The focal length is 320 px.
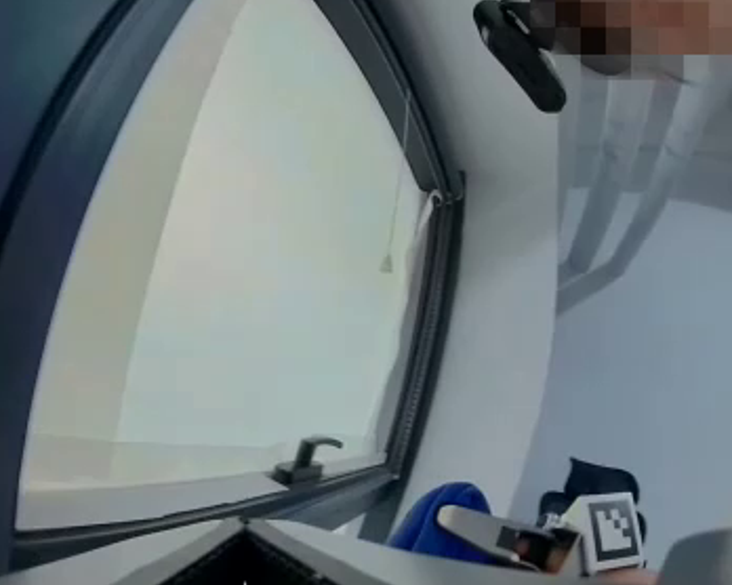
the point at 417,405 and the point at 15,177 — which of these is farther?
the point at 417,405

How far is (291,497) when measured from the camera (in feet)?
1.10

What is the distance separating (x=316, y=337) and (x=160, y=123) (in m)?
0.34

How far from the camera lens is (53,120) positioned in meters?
0.09

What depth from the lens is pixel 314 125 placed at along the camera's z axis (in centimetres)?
44.3

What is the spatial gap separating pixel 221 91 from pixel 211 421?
0.35 m

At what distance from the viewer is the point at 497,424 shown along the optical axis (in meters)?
0.75

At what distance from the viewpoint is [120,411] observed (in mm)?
190

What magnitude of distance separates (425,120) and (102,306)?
0.70 m

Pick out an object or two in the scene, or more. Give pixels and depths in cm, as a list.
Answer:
- cloth (425, 522): 25.2 cm

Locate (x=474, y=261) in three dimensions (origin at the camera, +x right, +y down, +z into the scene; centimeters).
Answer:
(29.6, -8.6, 92.7)

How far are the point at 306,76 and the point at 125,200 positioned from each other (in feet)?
1.11

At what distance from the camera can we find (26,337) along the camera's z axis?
3.28 inches

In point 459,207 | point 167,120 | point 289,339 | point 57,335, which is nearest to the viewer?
point 57,335

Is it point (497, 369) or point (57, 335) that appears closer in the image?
point (57, 335)

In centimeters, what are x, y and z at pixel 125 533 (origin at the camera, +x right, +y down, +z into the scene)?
(-15.8, 17.0, 13.6)

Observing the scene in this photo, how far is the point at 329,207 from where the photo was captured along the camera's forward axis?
0.48 meters

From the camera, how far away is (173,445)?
0.24 m
